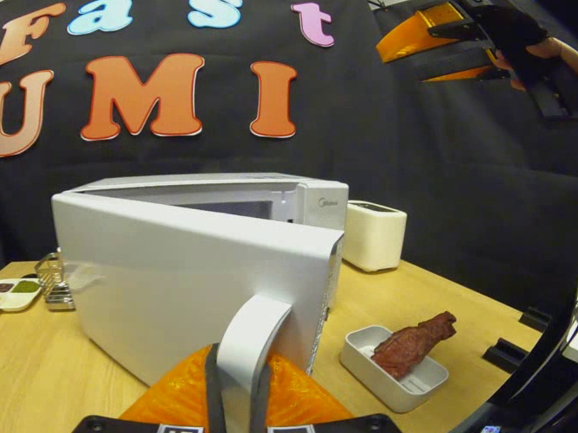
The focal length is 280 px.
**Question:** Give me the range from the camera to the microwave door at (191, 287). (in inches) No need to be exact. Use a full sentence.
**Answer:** The camera is separated from the microwave door at (191, 287) by 6 in.

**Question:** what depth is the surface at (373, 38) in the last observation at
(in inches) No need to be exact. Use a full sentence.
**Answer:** From the look of it, the surface at (373, 38) in the last observation is 38 in from the camera.

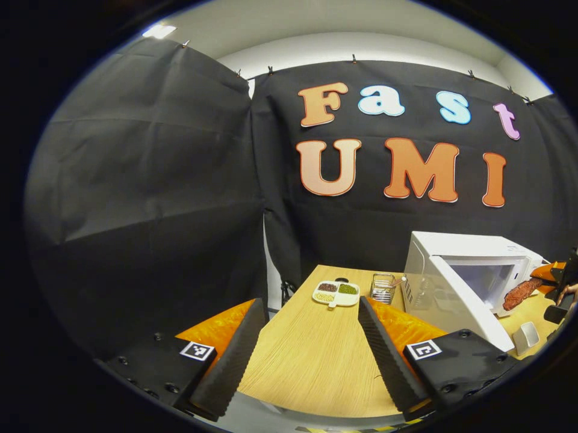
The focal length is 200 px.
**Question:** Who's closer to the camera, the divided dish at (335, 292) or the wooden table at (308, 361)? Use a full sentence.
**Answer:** Of the divided dish at (335, 292) and the wooden table at (308, 361), the lower depth value goes to the wooden table.

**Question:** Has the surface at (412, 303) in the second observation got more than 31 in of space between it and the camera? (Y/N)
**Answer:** N.

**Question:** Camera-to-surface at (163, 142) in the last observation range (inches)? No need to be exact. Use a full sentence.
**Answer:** The estimated depth of the surface at (163, 142) in the last observation from the camera is 22 in.

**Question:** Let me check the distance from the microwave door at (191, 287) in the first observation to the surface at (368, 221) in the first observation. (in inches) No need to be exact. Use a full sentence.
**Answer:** The Euclidean distance from the microwave door at (191, 287) in the first observation to the surface at (368, 221) in the first observation measures 22 in.

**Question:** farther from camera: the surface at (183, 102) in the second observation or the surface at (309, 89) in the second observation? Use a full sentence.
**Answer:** Between the surface at (309, 89) in the second observation and the surface at (183, 102) in the second observation, the one that lies farther from the camera is the surface at (309, 89) in the second observation.

